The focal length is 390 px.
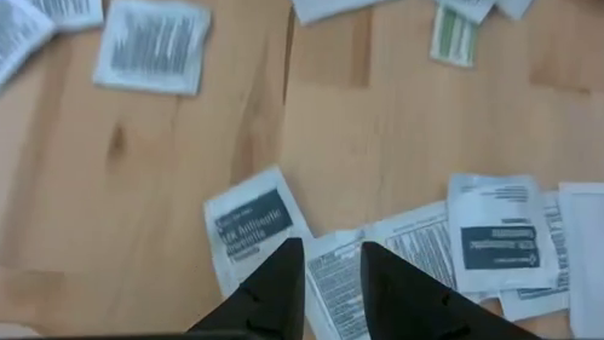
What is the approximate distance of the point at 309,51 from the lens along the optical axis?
21.8 cm

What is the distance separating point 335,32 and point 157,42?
0.10m

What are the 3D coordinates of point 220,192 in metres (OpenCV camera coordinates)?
(-0.041, 0.012, 0.196)

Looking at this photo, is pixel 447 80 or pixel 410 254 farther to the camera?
pixel 447 80

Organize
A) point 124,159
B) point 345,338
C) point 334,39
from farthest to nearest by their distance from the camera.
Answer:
point 334,39 > point 124,159 > point 345,338

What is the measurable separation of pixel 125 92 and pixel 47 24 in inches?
2.28

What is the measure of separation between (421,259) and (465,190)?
41 mm

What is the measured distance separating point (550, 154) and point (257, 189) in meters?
0.15

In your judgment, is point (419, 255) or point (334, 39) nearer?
point (419, 255)

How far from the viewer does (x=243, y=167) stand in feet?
0.66

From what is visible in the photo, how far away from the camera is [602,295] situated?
18.4 cm

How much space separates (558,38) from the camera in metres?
0.22

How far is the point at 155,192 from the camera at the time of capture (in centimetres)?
19.5

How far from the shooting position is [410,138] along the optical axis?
0.673 feet

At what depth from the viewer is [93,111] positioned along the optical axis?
206 millimetres

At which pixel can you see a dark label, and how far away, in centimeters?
[254,224], 18.8 centimeters

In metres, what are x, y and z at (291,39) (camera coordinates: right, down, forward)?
(-0.006, -0.072, 0.220)

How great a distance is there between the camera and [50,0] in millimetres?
219
